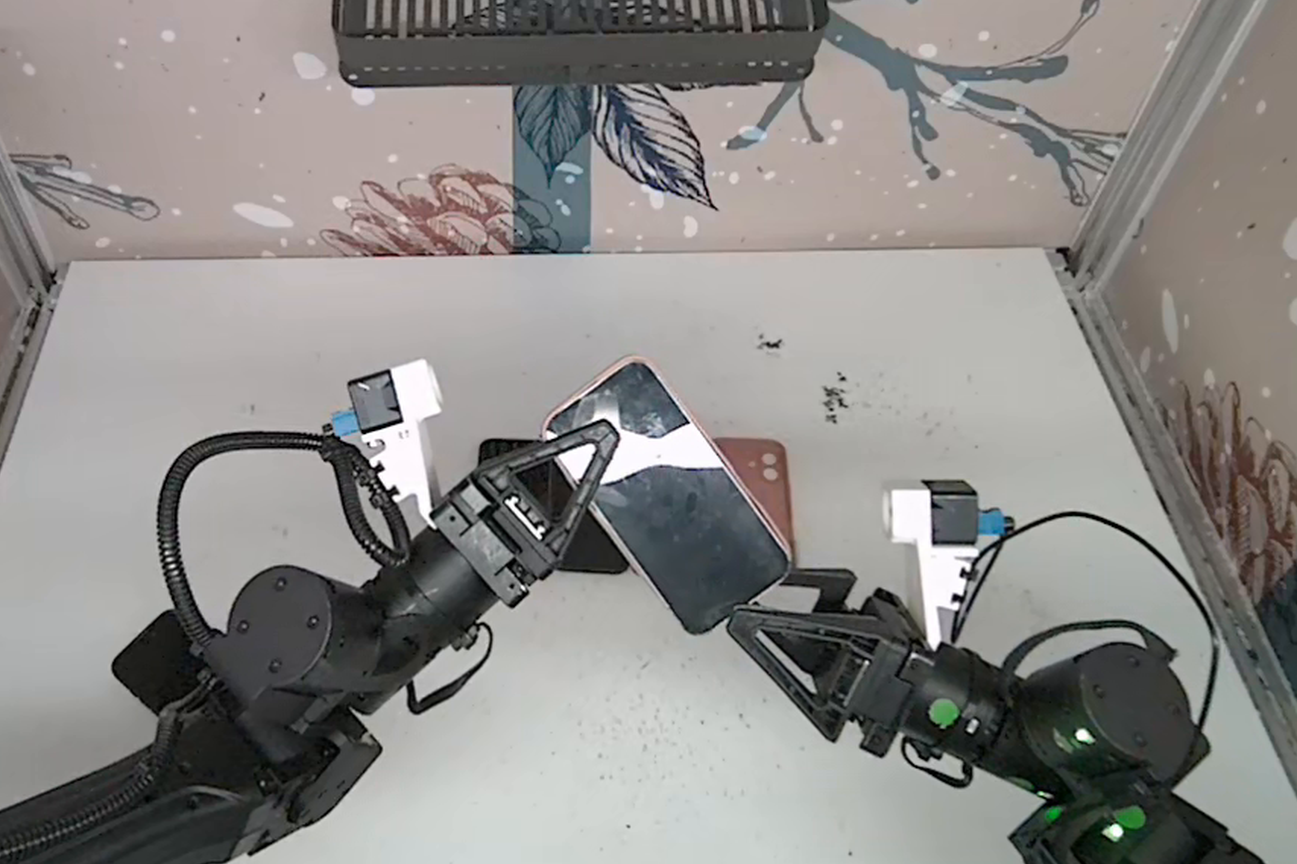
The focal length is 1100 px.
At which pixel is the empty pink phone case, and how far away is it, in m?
(758, 468), 1.071 m
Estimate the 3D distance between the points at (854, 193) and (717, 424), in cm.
33.1
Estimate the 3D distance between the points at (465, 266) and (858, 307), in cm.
44.5
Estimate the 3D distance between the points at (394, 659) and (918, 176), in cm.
89.7
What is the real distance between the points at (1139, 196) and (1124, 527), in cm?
81.1
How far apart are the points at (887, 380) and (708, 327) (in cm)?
19.2
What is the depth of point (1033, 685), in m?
0.575
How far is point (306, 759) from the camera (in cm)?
57.5
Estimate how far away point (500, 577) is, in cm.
55.9
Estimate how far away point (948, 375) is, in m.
1.145
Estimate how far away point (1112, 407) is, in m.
1.127
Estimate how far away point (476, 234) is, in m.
1.270
